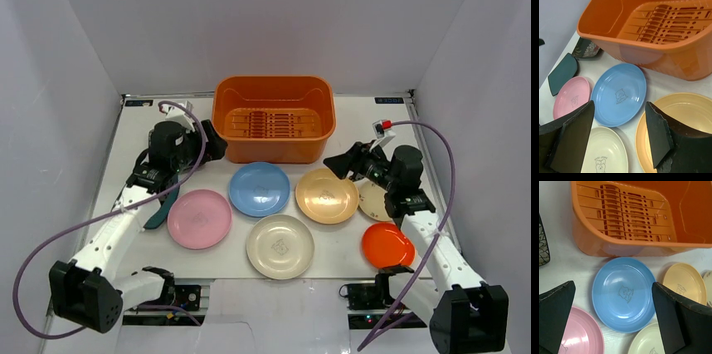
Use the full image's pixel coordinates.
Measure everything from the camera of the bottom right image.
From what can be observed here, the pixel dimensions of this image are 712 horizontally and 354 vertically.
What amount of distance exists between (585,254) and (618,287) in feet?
0.416

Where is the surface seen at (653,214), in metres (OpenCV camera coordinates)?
(0.096, -0.178, 0.488)

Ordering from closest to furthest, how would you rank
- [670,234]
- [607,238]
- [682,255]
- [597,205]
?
[607,238] → [597,205] → [670,234] → [682,255]

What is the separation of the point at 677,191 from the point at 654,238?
18.0 cm

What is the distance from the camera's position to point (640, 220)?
1.508ft

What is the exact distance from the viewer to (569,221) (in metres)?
0.369

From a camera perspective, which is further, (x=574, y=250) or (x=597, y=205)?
(x=597, y=205)

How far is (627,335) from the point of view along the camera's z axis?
0.378 metres

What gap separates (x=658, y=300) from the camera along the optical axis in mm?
127

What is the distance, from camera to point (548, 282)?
31.7cm

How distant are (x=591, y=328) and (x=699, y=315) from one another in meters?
0.316

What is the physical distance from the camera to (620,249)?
0.972 feet

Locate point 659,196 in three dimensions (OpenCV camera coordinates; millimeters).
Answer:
(122, -255, 513)

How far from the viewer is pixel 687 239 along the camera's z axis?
1.523ft

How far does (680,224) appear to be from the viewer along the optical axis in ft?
1.604

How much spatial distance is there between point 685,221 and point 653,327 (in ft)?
1.151

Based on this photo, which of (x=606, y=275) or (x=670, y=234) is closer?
(x=606, y=275)
